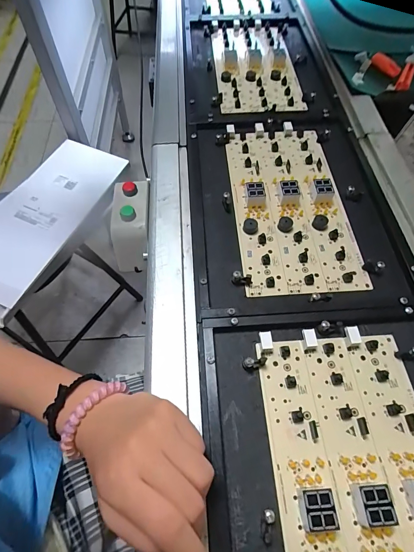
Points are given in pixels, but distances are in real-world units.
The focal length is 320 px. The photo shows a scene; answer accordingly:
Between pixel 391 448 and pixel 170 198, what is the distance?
1.085 ft

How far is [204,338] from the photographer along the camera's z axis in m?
0.305

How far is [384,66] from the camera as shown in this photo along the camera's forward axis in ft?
1.722

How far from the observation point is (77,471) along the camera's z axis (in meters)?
0.408

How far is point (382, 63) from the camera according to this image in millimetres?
528

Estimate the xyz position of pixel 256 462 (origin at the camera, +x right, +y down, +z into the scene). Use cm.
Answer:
(3.9, 14.9, 25.3)

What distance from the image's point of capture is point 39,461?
404 millimetres

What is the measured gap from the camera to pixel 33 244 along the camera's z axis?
695 mm

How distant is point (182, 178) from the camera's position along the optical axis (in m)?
0.414

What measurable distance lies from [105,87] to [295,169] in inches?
46.18

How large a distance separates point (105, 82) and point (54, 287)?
0.848m

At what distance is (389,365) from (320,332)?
0.066 metres

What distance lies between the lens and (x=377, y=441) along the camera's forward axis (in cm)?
26.0

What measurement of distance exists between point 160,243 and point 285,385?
0.638 ft

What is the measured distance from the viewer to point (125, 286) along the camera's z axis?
1.073m

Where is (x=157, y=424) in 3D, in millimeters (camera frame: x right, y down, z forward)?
(-33, 98, 210)

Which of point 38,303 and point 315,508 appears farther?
point 38,303

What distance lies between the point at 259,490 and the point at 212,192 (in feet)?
1.049

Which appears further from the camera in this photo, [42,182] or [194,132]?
[42,182]

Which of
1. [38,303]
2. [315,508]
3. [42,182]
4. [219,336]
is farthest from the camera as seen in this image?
[38,303]

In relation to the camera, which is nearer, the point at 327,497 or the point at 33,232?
the point at 327,497

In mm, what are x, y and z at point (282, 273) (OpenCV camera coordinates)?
(81, -2, 342)

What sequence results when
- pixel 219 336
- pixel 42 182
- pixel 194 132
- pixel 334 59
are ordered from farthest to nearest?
pixel 42 182
pixel 334 59
pixel 194 132
pixel 219 336
